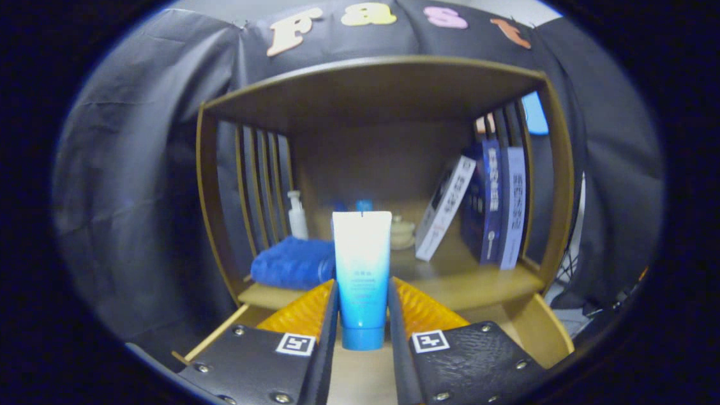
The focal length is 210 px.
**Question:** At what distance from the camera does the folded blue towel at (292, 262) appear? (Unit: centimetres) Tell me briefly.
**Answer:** I'd say 33.6 cm.

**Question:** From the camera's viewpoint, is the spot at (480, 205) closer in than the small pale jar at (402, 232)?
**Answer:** yes

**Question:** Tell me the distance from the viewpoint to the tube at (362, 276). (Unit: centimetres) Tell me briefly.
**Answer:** 12.0 cm or so.

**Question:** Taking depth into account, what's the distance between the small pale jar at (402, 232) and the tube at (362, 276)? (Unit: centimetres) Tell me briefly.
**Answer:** About 36.7 cm, straight-line.

